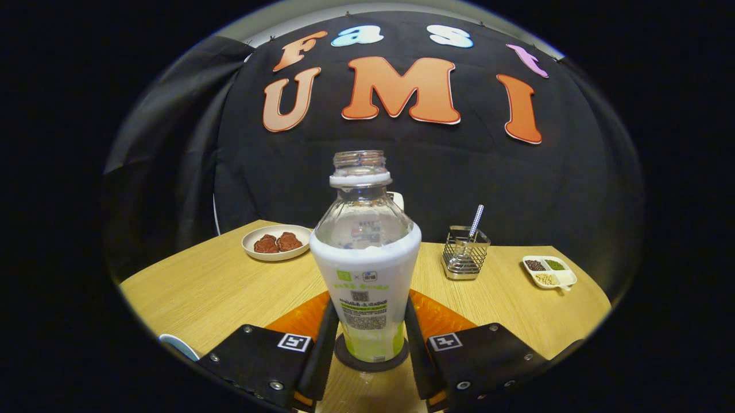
[INFO] the spot at (239, 282) depth (from camera): 10.7 in
[INFO] distance camera to the spot at (309, 273): 13.3 in
[INFO] the spot at (491, 196) compared to the spot at (506, 277), nearer: The spot at (506, 277)
[INFO] the spot at (354, 261) depth (from camera): 3.0 in
[INFO] the spot at (401, 322) compared to the spot at (242, 198), nearer: The spot at (401, 322)
